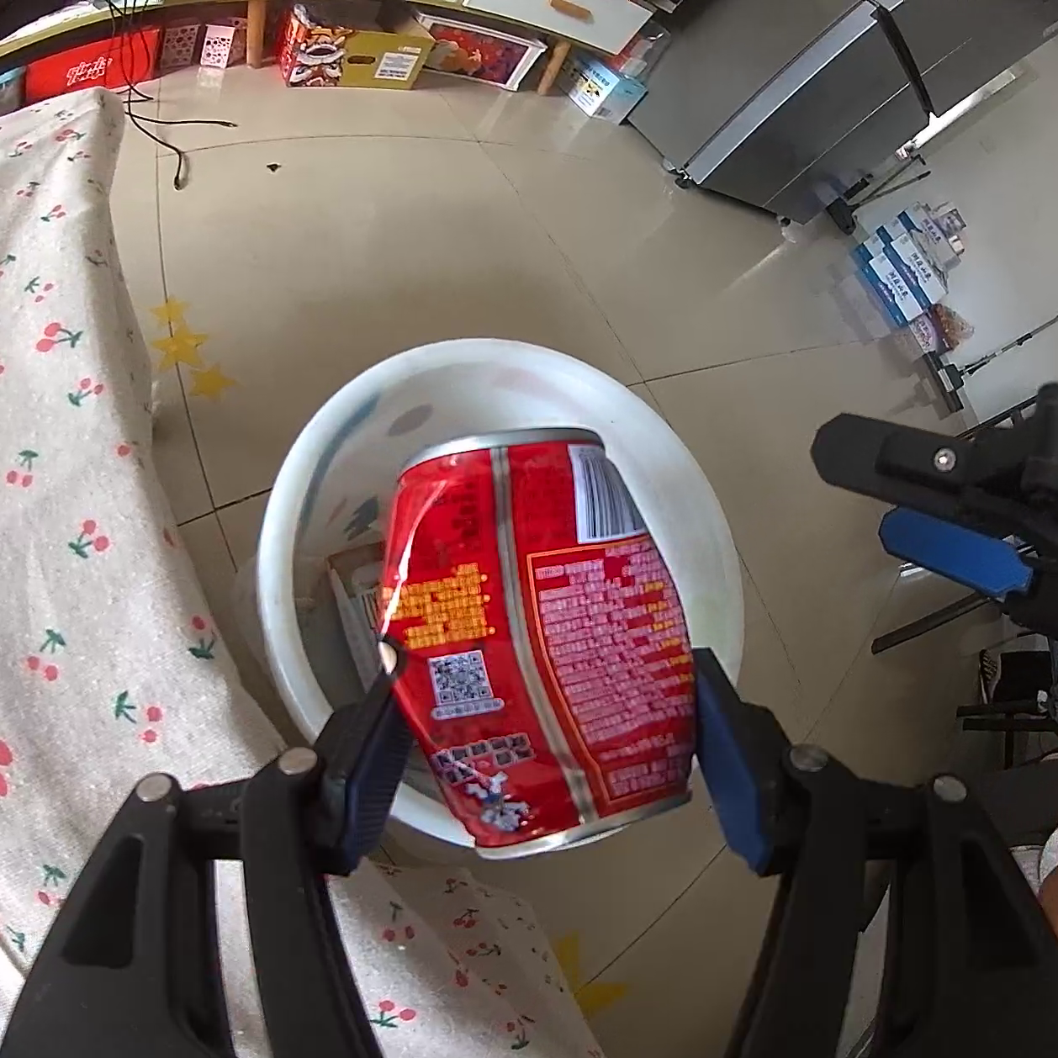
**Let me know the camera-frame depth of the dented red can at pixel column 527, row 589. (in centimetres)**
9.6 cm

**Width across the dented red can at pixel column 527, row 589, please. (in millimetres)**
56 mm

